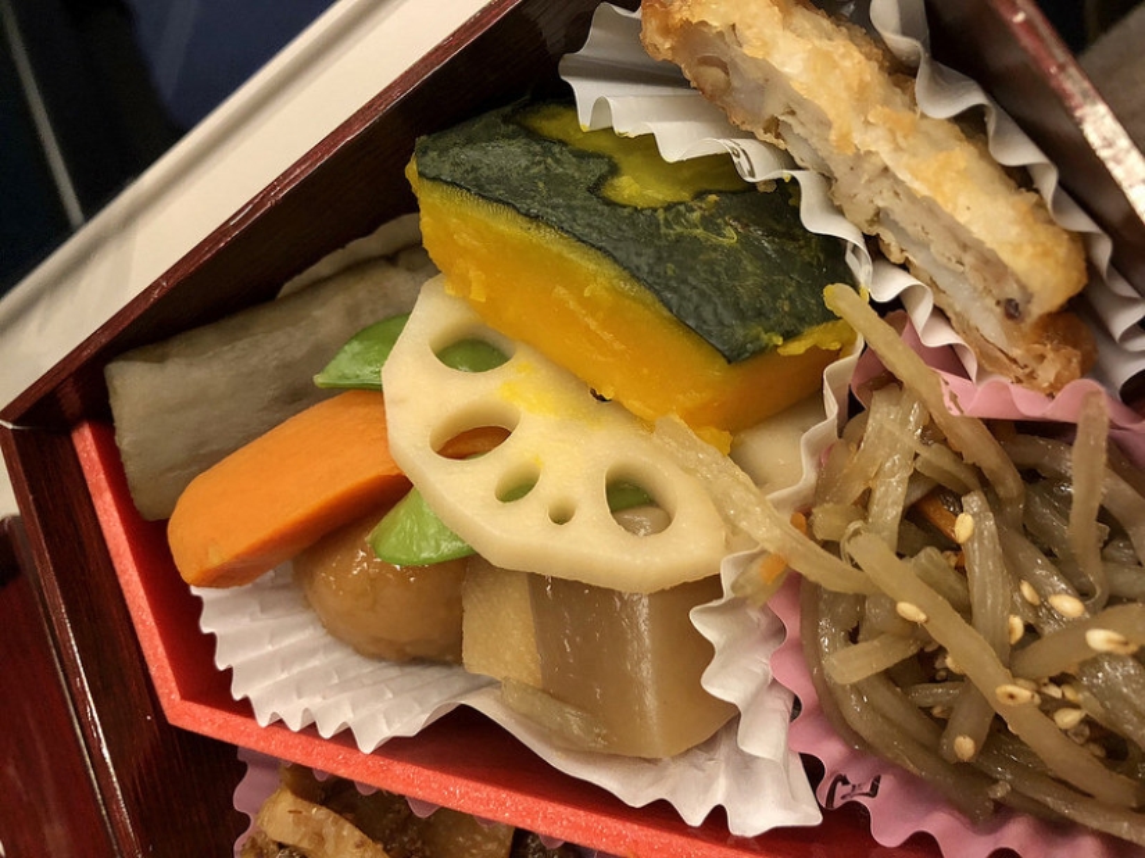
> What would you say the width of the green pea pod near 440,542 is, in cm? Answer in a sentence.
I'd say 1.0 cm.
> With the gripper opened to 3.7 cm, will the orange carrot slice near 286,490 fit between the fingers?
Yes.
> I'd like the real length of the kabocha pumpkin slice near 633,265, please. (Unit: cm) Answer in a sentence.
It's 5.5 cm long.
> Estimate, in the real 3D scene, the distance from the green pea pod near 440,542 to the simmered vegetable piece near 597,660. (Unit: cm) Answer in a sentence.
The distance is about 2.5 cm.
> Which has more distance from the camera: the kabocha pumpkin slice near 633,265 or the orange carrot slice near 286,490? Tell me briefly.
Probably the orange carrot slice.
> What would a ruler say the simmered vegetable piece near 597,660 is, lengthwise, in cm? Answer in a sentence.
I'd guess 3.5 cm.
